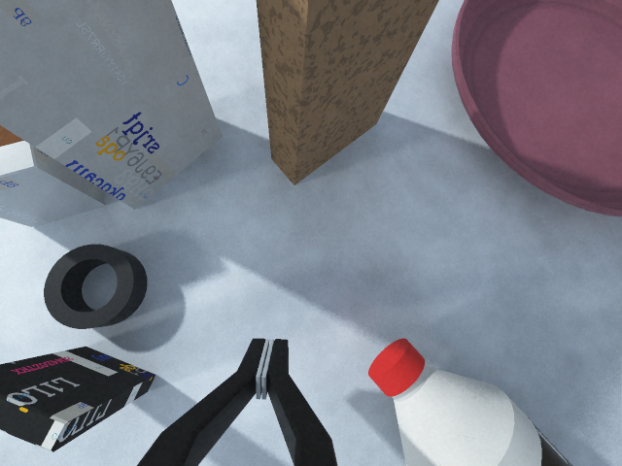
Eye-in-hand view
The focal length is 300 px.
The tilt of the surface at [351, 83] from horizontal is 90°.
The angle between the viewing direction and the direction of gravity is 14°.
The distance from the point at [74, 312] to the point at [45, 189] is 2.9 in.
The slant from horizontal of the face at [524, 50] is 0°.
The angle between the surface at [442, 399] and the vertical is 55°.
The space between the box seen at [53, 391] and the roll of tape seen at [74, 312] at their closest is 0.5 in.
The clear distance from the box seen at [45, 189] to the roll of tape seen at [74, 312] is 1.2 in.
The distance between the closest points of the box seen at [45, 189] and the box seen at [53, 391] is 3.5 in.
